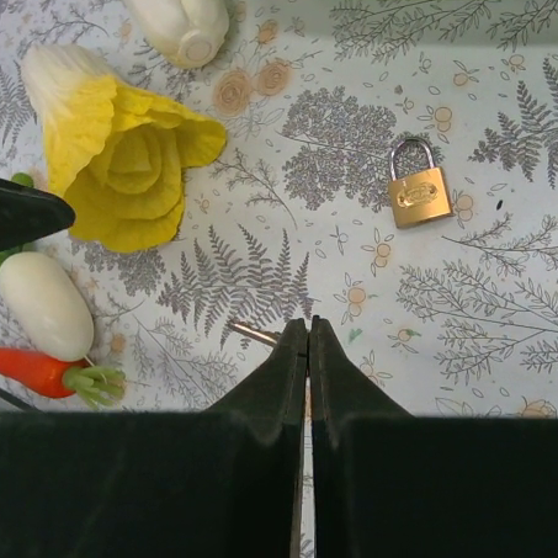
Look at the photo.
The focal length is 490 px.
How wide is the brass padlock at <419, 195> from the gripper's point of view, in cm?

About 3.4 centimeters.

What is the length of the white radish at <38, 292> at its widest or tallest, whichever is longer, in cm?

close to 11.9 centimeters

which is deeper the brass padlock at <419, 195> or the white radish at <38, 292>

The white radish is more distant.

